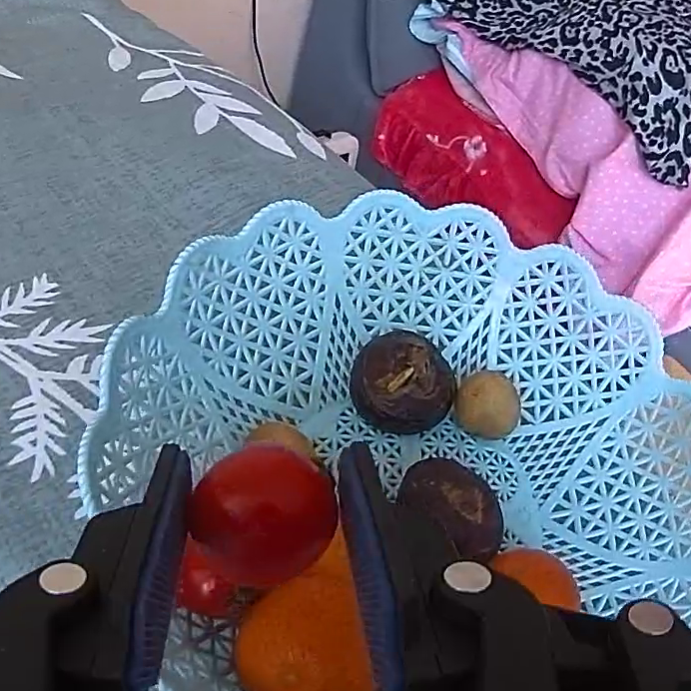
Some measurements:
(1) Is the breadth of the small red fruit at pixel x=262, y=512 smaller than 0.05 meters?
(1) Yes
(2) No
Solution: 1
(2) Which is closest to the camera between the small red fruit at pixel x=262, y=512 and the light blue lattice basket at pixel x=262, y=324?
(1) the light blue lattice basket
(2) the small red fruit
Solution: 2
